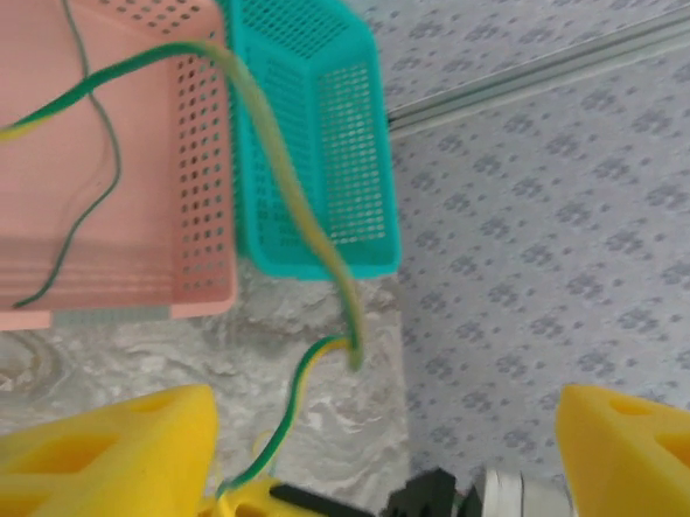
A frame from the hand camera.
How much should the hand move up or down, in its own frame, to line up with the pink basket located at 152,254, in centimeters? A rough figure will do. down by 13 cm
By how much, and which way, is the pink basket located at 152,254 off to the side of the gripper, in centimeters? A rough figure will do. left by 22 cm
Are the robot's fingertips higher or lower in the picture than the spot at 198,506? higher
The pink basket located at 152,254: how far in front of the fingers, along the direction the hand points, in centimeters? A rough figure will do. approx. 30 cm
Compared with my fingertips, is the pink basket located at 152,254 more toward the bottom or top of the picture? top
